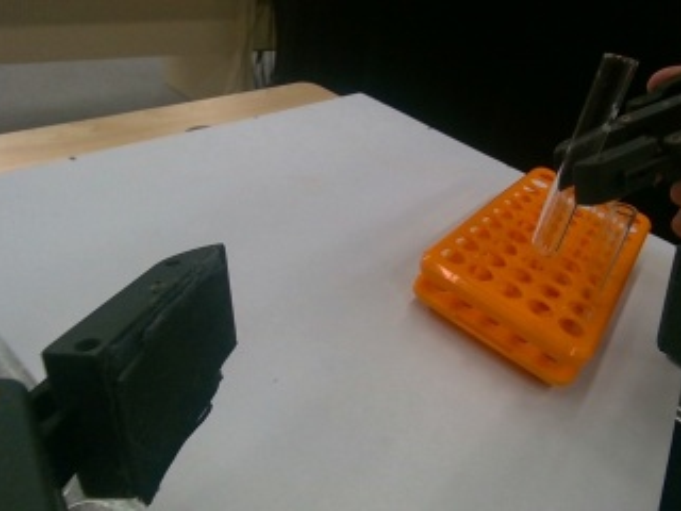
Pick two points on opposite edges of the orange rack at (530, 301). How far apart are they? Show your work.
Actual size ≈ 12.2 cm
Edge pixels: (454, 230), (613, 308)
Apparent size = √((613 − 454)² + (308 − 230)²) = 177 px
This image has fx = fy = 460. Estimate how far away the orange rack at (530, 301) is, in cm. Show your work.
Depth = focal length × actual size ÷ apparent size = 460 × 12.2 ÷ 177 = 31.7 cm
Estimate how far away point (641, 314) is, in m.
0.397
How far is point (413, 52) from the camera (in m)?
1.286
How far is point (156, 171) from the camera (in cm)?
40.4
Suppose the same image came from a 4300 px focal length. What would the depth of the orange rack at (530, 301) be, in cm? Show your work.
Depth = focal length × actual size ÷ apparent size = 4300 × 12.2 ÷ 177 = 296.4 cm
